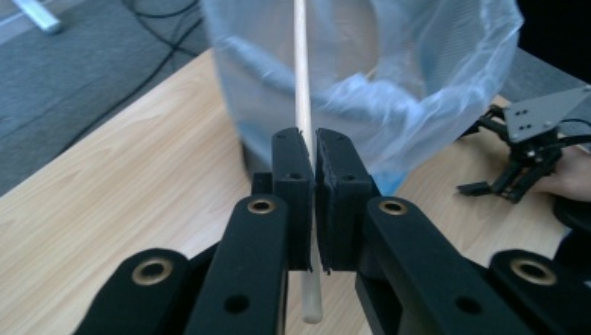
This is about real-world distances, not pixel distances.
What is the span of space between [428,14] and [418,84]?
69 millimetres

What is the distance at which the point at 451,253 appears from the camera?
61 mm

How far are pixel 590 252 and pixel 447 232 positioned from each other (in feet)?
0.791

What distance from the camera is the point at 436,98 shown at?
20.8 cm

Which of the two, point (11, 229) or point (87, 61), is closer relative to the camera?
point (11, 229)

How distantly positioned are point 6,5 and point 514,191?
1.932m

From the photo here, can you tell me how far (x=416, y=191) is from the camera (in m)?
0.484

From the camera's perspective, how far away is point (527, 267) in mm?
62

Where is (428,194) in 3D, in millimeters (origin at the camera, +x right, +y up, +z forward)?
(193, -38, 484)

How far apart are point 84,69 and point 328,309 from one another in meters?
1.403

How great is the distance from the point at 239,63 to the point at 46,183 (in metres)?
0.388

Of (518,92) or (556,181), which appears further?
(518,92)

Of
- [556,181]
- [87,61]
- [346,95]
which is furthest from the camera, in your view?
[87,61]

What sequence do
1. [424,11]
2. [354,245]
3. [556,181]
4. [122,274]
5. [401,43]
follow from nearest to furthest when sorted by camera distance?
1. [122,274]
2. [354,245]
3. [424,11]
4. [401,43]
5. [556,181]

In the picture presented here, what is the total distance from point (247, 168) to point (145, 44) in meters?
1.246

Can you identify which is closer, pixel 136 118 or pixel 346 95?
pixel 346 95

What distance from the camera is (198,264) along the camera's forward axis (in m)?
0.067

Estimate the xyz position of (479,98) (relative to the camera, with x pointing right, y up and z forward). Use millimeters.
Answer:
(113, 43, 206)

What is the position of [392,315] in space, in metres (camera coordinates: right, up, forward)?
(0.021, -0.032, 0.072)

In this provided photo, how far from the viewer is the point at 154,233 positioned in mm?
418

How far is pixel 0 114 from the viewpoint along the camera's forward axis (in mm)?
1191

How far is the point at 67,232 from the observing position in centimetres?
40.8

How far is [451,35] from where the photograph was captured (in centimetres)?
31.0
